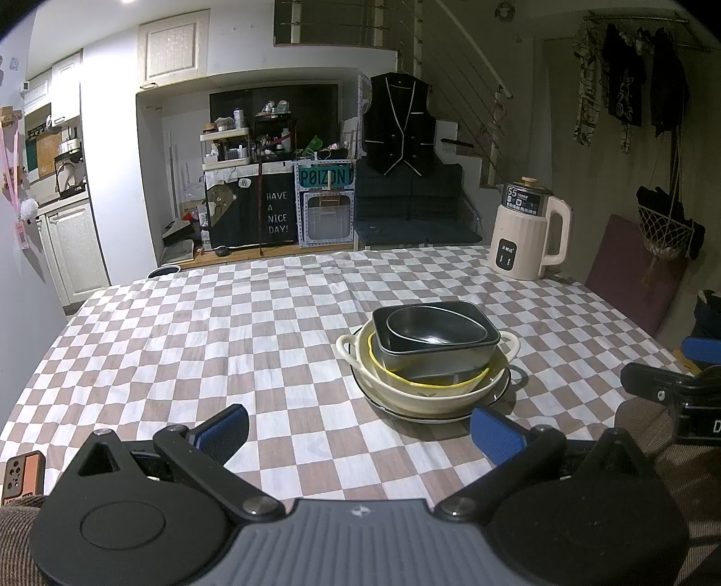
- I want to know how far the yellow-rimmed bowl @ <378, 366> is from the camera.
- about 36.0 centimetres
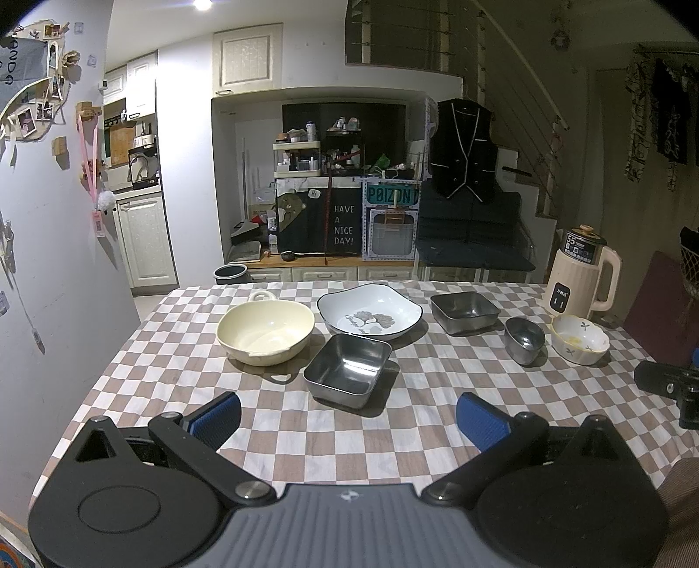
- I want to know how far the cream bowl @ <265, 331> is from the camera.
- about 63.1 centimetres
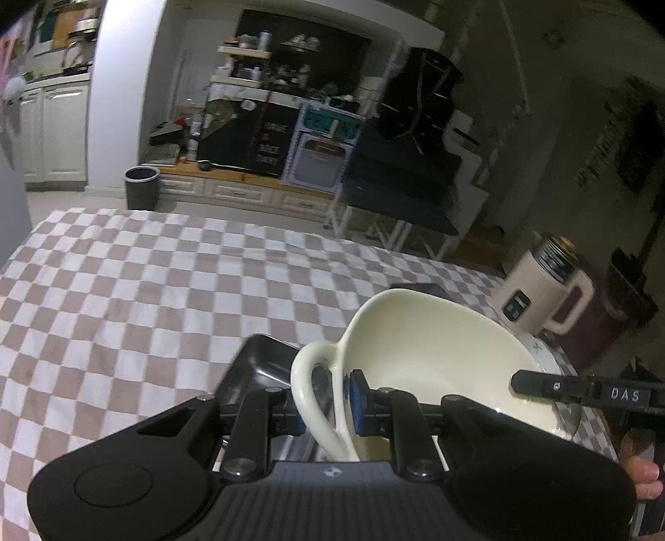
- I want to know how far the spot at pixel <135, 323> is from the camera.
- about 33.4 centimetres
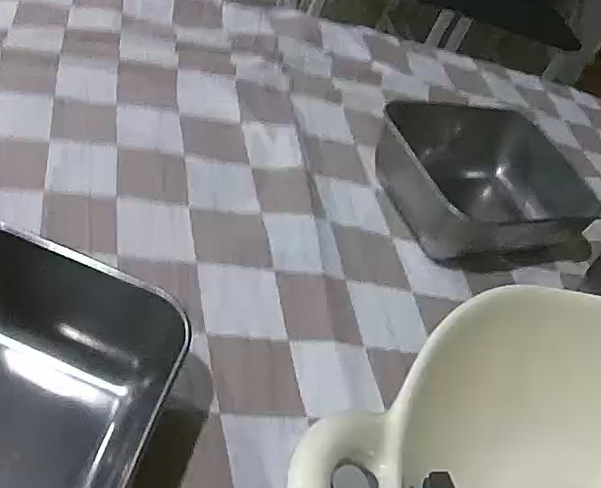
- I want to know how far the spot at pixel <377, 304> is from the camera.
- about 34.0 centimetres
